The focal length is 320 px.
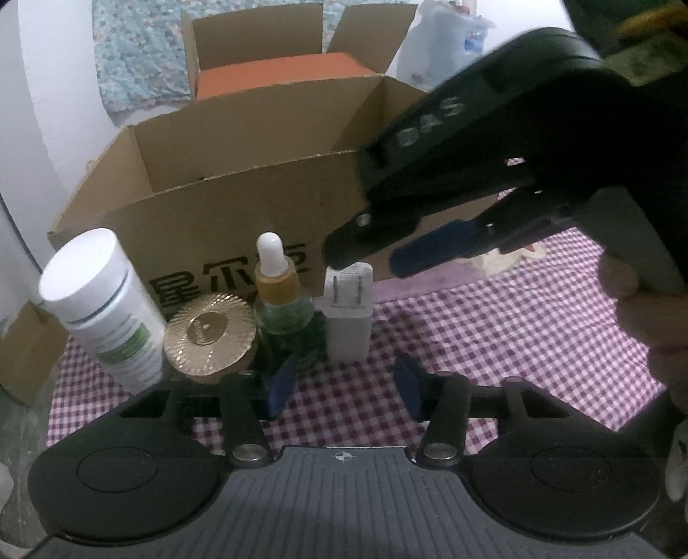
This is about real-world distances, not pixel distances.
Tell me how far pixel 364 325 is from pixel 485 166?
11.1 cm

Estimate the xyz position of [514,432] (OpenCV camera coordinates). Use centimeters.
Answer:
(3.9, 3.5, 6.1)

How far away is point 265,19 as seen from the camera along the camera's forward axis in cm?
70.5

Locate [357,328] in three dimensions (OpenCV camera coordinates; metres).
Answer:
(0.006, 0.025, 0.173)

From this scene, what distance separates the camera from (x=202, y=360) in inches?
5.99

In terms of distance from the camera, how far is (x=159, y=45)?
0.852 meters

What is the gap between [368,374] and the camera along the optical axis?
0.627 feet

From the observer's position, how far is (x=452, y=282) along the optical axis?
0.799 feet

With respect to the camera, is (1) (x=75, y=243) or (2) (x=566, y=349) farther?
(2) (x=566, y=349)

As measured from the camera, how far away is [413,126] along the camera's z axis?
0.079m

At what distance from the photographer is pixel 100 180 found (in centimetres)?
19.0

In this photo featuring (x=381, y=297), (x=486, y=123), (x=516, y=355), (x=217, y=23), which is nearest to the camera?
(x=486, y=123)

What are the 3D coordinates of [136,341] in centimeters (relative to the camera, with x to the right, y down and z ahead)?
(-10.7, 3.0, 13.8)

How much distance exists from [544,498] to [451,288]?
8.20 inches

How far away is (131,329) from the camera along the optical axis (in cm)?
13.4

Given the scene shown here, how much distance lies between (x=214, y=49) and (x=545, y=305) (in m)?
1.038

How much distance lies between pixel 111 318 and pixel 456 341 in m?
0.206

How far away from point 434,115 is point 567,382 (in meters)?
0.202

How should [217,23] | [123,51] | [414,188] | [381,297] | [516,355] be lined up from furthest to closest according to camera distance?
[123,51]
[217,23]
[381,297]
[516,355]
[414,188]

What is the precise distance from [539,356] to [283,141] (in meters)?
0.333

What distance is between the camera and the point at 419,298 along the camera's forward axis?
0.766ft

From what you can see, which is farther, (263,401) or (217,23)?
(217,23)

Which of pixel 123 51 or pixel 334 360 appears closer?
pixel 334 360
